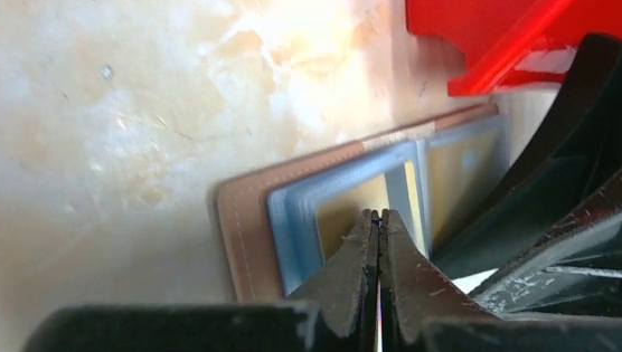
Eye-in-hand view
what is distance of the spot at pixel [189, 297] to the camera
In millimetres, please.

That's 127 millimetres.

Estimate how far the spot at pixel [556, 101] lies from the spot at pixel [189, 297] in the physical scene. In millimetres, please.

Just about 162 millimetres.

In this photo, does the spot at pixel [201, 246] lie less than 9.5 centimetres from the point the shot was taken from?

nope

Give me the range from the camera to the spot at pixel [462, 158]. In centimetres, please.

About 21.5 centimetres from the camera.

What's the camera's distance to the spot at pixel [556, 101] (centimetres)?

About 19.2 centimetres.

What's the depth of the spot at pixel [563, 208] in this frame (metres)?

Estimated at 0.196 metres.

